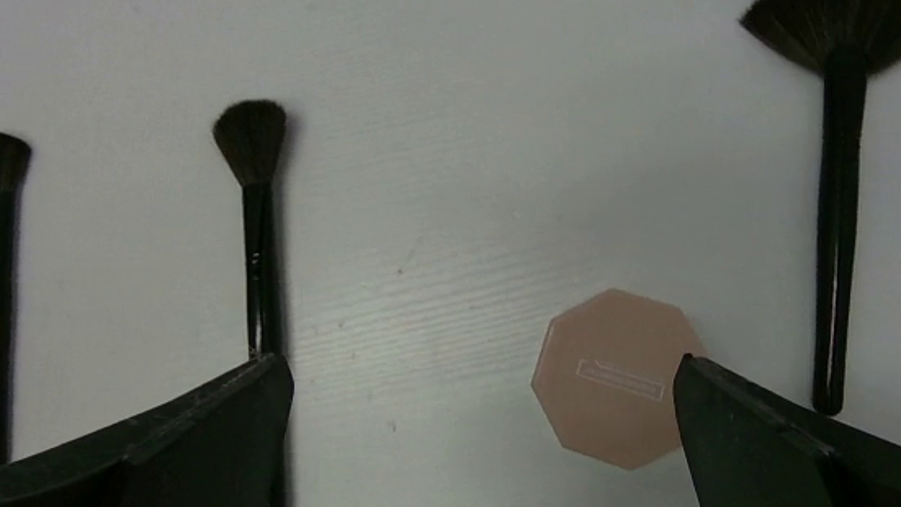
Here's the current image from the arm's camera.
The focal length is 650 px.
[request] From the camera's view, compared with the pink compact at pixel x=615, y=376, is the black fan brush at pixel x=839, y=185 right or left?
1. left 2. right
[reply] 2
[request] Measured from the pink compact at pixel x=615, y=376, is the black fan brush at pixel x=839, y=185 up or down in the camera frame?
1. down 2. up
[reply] 2
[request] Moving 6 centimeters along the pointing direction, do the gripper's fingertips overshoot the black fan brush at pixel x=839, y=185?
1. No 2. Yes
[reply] 1
